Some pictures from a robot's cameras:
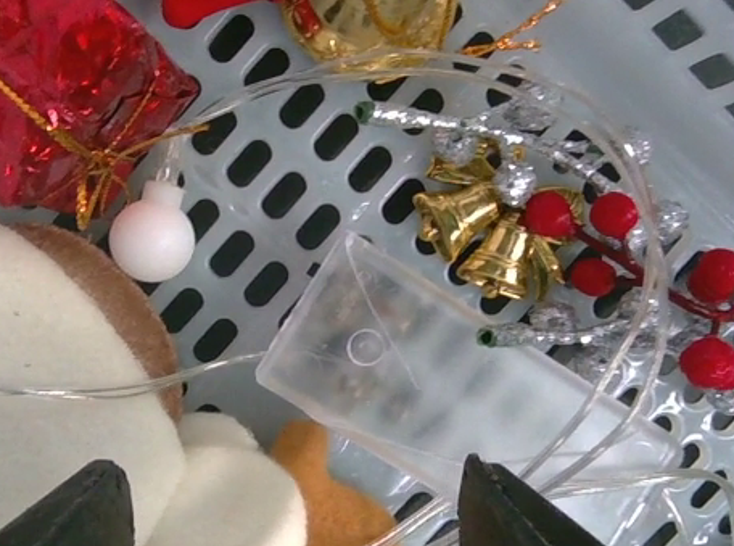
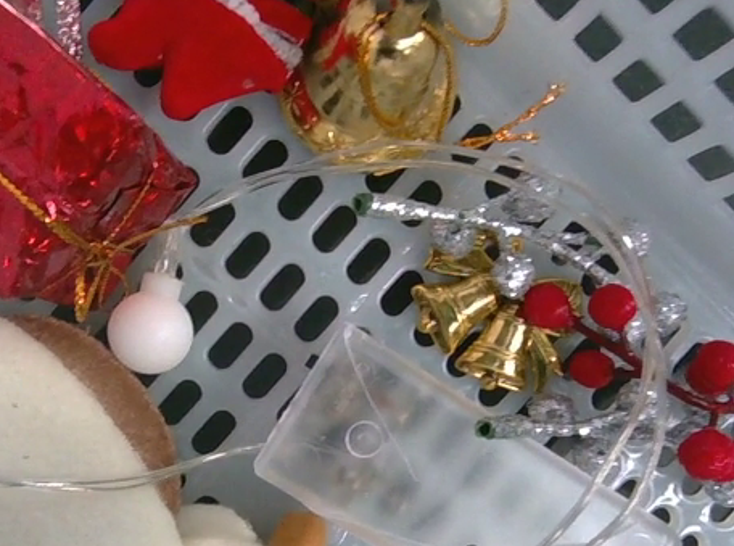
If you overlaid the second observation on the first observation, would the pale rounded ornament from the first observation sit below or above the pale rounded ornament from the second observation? above
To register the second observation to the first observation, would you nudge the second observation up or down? up
